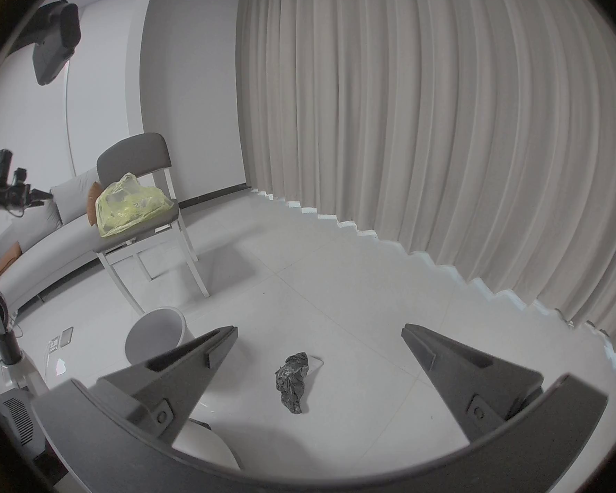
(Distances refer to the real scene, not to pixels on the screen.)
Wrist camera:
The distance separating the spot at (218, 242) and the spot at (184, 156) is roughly 139.4 centimetres.
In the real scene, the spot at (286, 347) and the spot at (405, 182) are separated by 102.9 centimetres, point to point.
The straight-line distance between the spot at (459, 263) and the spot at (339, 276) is 71.8 centimetres.
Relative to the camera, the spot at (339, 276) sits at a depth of 92.5 centimetres.
